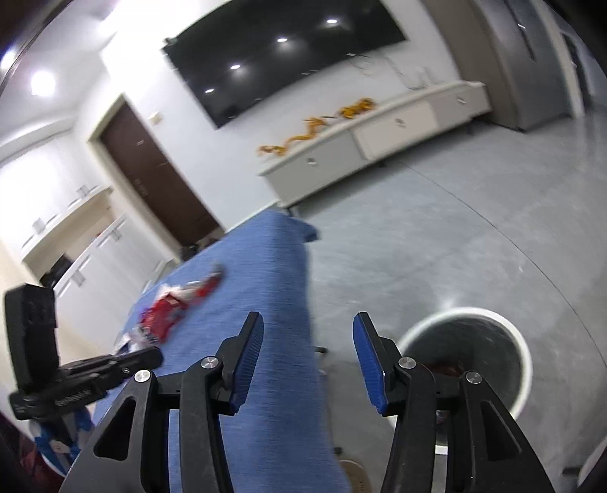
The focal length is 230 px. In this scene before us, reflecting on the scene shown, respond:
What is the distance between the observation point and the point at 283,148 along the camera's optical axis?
1.449 meters

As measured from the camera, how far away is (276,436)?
0.534ft

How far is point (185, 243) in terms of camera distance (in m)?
2.713

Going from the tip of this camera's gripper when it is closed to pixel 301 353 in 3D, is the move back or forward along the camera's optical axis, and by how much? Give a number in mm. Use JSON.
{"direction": "forward", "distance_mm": 145}

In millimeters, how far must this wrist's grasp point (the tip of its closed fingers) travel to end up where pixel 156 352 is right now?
148

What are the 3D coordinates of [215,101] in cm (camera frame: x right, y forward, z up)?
(-63.1, 124.3, 107.1)

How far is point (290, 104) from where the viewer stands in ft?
4.518

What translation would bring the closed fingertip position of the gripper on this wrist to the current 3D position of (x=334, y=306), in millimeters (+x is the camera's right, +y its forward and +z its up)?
(99, 742, -143)

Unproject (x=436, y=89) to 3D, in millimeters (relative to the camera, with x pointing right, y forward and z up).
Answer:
(874, 1102, 1153)

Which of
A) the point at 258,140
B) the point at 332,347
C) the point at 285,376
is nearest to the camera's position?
the point at 285,376

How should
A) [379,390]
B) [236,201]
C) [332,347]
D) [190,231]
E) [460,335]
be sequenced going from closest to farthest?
1. [379,390]
2. [460,335]
3. [332,347]
4. [236,201]
5. [190,231]

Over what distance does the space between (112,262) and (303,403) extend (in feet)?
8.143

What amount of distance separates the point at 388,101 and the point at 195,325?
1810 mm

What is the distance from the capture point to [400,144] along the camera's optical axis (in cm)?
132.1

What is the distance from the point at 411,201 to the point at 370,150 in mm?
501

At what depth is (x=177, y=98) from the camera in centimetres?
123.3

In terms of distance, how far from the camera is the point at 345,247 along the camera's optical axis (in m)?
1.094

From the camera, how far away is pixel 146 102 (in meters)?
1.191

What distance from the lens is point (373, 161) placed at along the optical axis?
1.390 metres

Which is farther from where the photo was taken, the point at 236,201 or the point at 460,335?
the point at 236,201

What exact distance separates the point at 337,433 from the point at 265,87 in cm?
181.3

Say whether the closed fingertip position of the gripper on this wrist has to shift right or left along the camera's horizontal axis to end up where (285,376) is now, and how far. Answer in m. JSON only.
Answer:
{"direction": "left", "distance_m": 0.024}

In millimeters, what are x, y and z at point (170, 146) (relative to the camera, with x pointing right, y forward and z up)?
(-1082, 1458, 887)

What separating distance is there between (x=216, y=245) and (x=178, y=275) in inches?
5.92

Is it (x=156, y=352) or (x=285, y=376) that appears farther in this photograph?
(x=285, y=376)

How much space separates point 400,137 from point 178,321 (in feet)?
5.044

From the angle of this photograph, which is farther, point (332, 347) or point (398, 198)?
point (398, 198)
